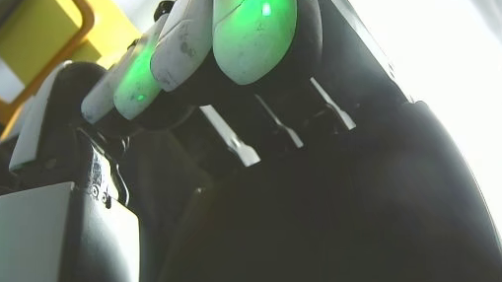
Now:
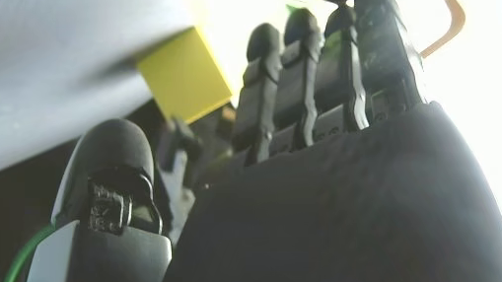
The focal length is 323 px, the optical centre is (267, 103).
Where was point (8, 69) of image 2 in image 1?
out of view
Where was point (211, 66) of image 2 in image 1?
[70, 26]
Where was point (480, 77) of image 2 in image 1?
out of view
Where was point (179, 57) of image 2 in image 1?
[31, 23]
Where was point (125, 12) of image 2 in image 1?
out of view
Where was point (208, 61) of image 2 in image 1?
[65, 20]
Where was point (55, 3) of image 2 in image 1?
out of view
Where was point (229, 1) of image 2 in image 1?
out of view
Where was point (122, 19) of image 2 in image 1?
out of view
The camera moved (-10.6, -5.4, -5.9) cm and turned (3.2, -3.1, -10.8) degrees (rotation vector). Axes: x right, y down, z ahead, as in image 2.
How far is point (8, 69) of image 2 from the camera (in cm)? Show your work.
In image 1: out of view, so can't triangulate
Depth by eye ≈ 25.7 cm
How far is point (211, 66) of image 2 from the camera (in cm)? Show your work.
In image 1: (70, 26)
Lens distortion: small
Corrected for the turn = (70, 26) rotated by (-3.2, 3.1, 10.8) degrees = (111, 14)
Disparity in x = 111 - 211 = -100 px
Pixels from centre = 111 - 267 = -156 px
Depth = (focal length × move right - pixels from centre × move ahead) / disparity = (323 × (-10.6) - (-156) × (-5.9)) / (-100) = (-3423.8 - 920.4) / (-100) = -4344.2 / (-100) = 43.4 cm
